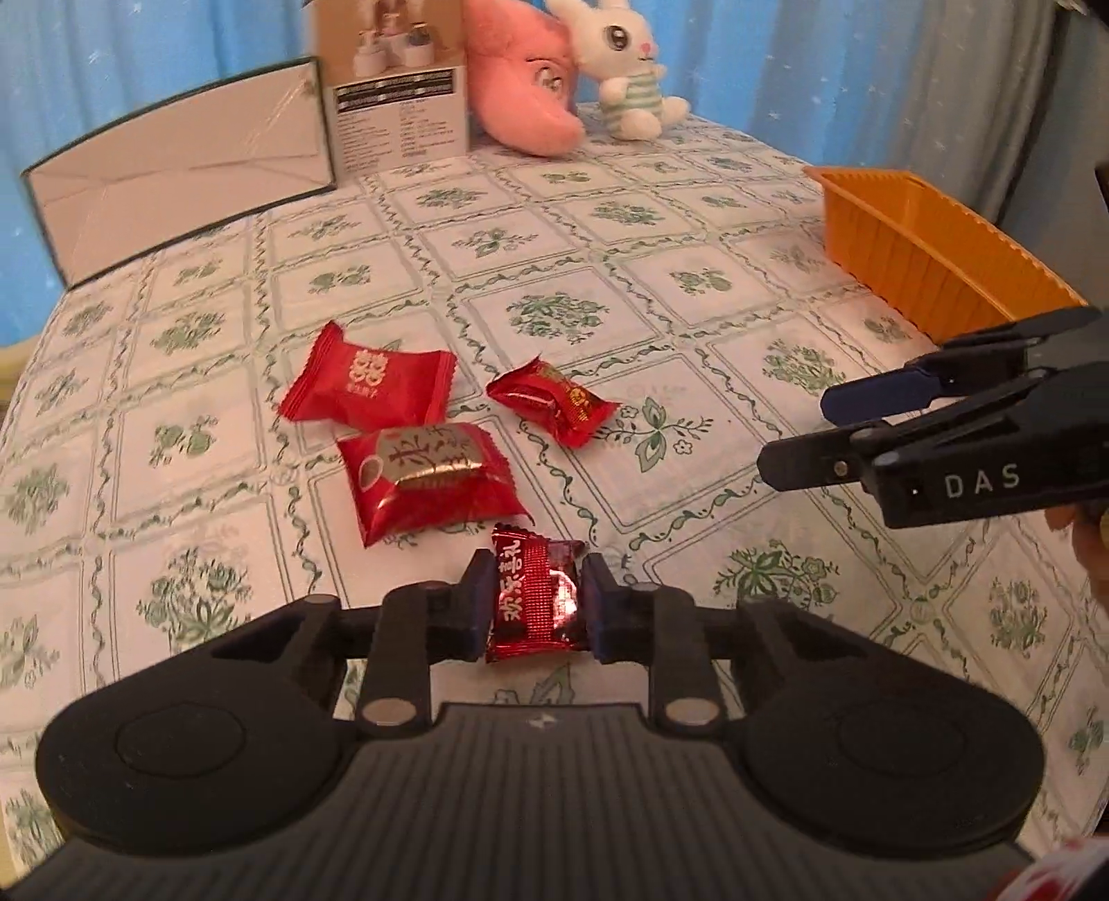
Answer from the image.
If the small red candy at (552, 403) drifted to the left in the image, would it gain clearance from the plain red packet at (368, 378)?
no
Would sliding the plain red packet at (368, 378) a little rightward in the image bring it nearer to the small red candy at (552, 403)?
yes
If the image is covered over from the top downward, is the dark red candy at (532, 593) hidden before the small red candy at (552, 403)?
no
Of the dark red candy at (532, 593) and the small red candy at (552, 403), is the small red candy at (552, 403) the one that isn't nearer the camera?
yes
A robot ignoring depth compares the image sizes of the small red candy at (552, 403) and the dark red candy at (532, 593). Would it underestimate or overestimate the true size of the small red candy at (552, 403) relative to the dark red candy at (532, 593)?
underestimate
